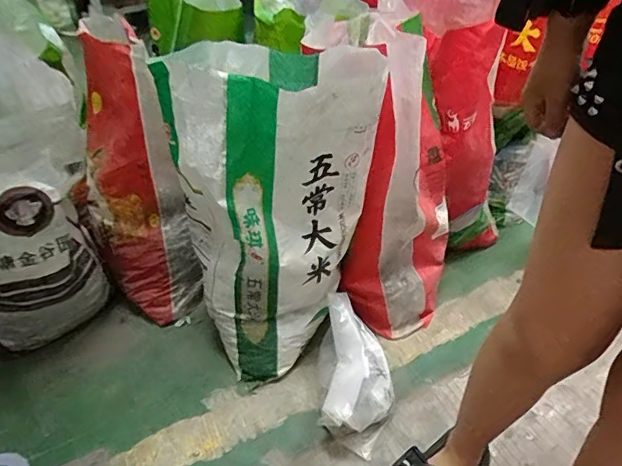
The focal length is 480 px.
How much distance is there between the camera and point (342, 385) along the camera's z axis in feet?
2.845

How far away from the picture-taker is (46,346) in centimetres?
105.5

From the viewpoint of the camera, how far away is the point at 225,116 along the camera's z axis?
70.0 cm

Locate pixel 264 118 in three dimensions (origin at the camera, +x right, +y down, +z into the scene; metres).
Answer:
(-0.069, -0.173, 0.724)

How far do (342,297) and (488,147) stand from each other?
45.9 cm

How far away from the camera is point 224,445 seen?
888 mm

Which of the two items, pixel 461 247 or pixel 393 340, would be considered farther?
pixel 461 247

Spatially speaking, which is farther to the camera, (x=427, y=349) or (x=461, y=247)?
(x=461, y=247)

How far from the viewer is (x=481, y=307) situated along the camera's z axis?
1.115 meters

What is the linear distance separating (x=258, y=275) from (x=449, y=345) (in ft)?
1.482

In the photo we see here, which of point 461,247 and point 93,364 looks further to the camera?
point 461,247

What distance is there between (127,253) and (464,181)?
752mm

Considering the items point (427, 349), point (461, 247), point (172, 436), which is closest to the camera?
point (172, 436)

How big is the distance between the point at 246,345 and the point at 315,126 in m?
0.472

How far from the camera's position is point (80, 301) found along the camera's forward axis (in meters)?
1.024

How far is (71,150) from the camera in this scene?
80.7 cm

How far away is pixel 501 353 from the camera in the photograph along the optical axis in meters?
0.591

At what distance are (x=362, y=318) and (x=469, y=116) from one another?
0.463 metres

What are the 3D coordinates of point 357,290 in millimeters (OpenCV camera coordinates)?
(101, 124, 1041)

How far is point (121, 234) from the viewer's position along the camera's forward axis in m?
1.033

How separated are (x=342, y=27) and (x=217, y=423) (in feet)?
2.649

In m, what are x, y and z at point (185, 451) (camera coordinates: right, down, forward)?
(-0.231, 0.401, 0.881)

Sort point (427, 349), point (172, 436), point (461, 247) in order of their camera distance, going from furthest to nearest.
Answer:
point (461, 247)
point (427, 349)
point (172, 436)
